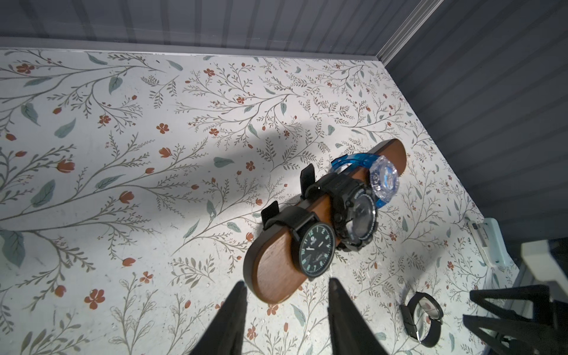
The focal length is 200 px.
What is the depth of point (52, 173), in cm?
23.1
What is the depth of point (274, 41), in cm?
48.6
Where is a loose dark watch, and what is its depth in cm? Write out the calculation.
Pixel: (422, 316)
Opposite edges: (408, 334), (440, 305)
Size in pixels = sqrt((440 - 408)^2 + (334 - 305)^2) = 43 px
Physical size: about 6.9 cm
Distance = focal length * physical size / size in pixels = 200 * 6.9 / 43 = 32.1 cm
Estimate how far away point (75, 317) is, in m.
0.196
